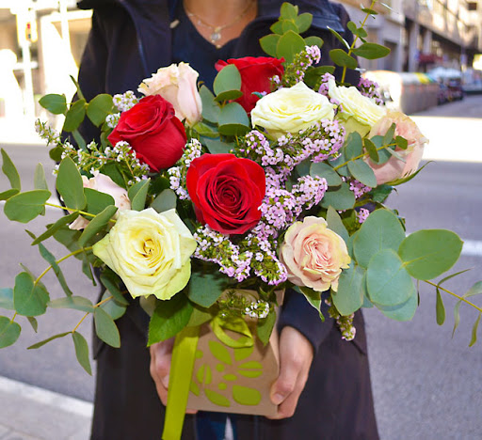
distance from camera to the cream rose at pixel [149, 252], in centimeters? 77.7 centimeters
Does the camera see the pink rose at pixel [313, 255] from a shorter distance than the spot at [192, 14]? Yes
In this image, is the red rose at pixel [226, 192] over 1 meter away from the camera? No
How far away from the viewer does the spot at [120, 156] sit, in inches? 31.5 inches
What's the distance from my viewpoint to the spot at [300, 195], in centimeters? 79.8 centimeters
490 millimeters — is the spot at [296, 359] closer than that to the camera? No
